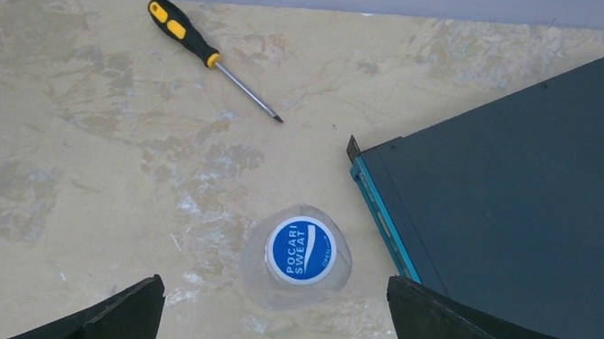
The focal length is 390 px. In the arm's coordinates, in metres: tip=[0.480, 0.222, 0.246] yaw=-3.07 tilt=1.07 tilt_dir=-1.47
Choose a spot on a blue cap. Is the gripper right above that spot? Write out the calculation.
Blue cap: at (302, 241)
Where the gripper would land: (292, 311)
Error right in the image: about 0.010 m
Error up in the image: about 0.019 m
Image right, in the arm's axes = (cos(yaw), sin(yaw)) = (cos(-3.07), sin(-3.07)) = (-0.997, -0.072)
Image up, in the arm's axes = (-sin(yaw), cos(yaw)) = (0.072, -0.997)
Move = error right * image right + error up * image up = 0.010 * (-0.997, -0.072) + 0.019 * (0.072, -0.997) = (-0.009, -0.020) m
Goal = tip + move = (0.480, 0.222) + (-0.009, -0.020) = (0.471, 0.202) m
Length of the move = sqrt((-0.009)^2 + (-0.020)^2) = 0.022 m
Lined up (within 0.02 m)? 0.022 >= 0.02, so no
